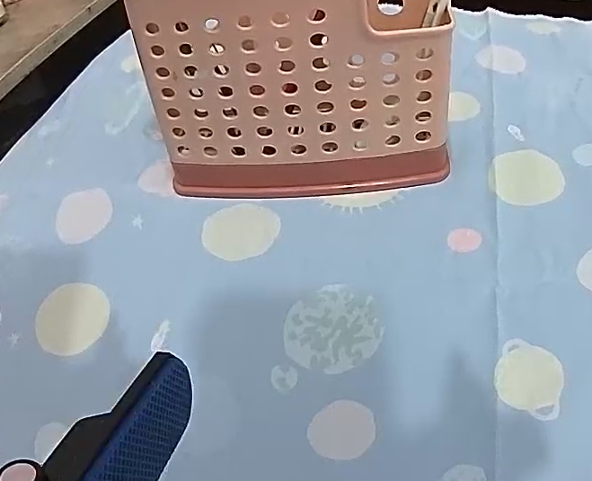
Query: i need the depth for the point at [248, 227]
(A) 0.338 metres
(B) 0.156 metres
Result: A
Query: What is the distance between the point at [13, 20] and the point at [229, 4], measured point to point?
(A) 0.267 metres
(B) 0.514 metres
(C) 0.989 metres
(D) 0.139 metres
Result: B
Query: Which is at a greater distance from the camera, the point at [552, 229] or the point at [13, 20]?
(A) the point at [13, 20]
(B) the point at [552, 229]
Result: A
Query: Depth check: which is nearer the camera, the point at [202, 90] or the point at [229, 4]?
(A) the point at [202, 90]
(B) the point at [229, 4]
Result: B
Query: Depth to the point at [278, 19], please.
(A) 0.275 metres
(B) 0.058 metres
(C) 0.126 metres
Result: A
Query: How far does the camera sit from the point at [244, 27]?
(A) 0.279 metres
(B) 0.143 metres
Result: A
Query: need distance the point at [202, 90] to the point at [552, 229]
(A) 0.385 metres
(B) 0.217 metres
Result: B
